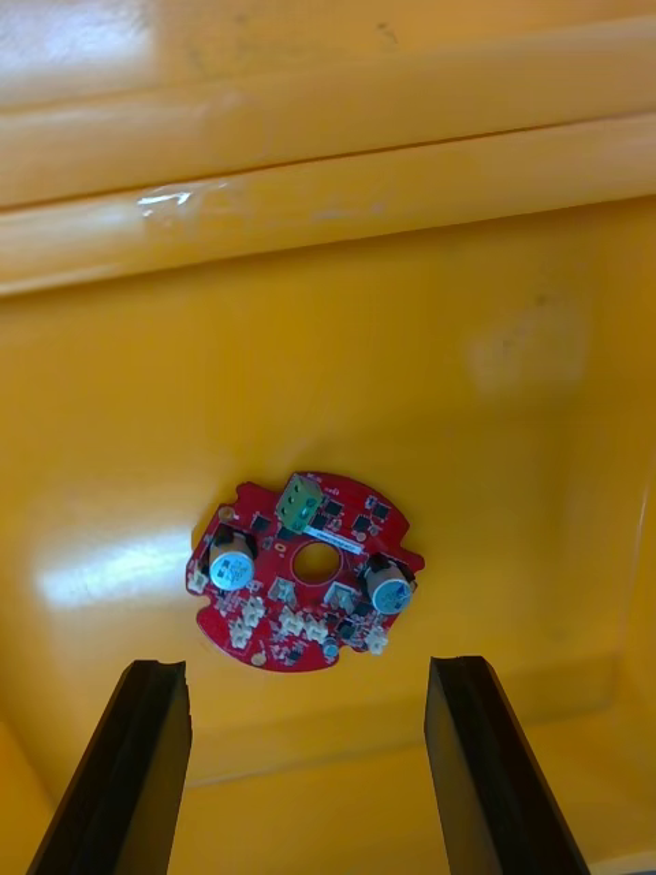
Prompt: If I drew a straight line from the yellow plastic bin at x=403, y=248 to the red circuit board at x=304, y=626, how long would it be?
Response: Roughly 14.9 cm

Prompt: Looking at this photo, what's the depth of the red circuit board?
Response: Roughly 21.7 cm

